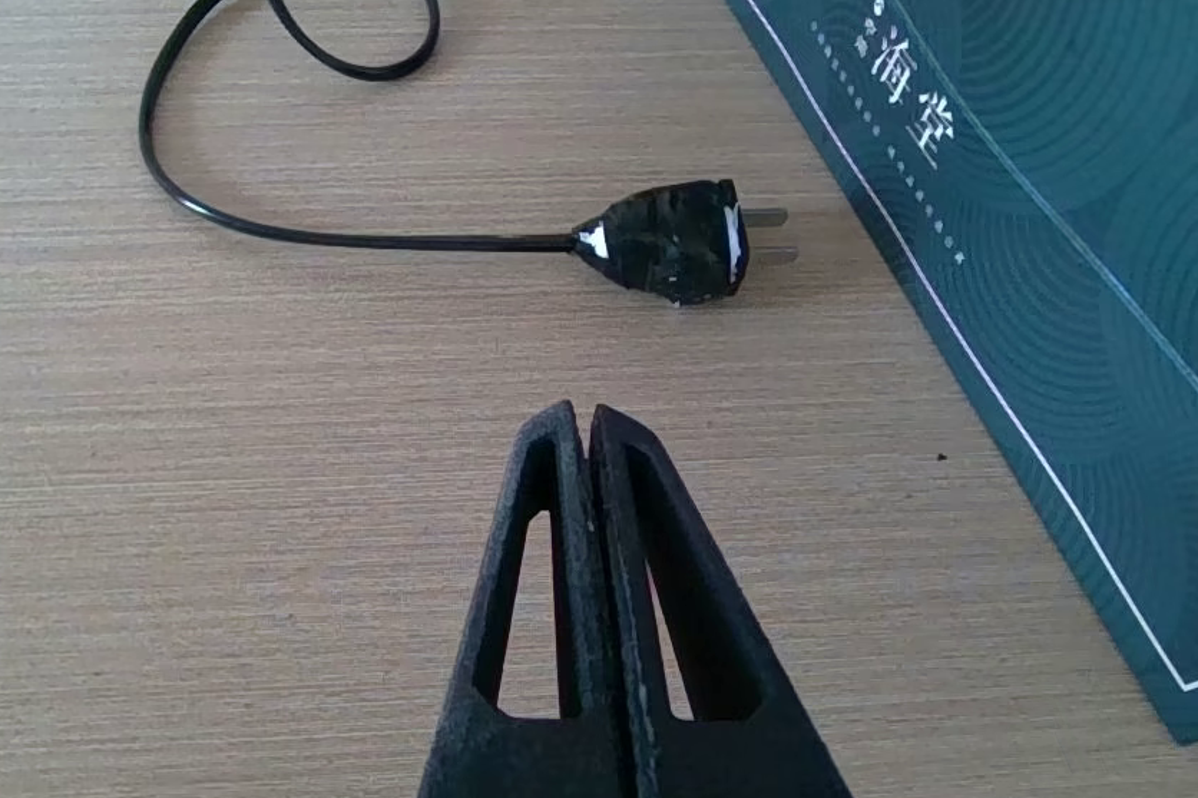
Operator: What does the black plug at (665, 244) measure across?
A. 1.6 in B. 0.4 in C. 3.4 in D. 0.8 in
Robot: A
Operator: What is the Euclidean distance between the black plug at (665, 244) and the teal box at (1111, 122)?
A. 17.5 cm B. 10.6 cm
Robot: B
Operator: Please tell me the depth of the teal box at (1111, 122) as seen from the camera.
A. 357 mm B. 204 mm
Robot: B
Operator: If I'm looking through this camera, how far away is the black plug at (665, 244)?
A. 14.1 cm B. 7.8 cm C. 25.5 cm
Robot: C
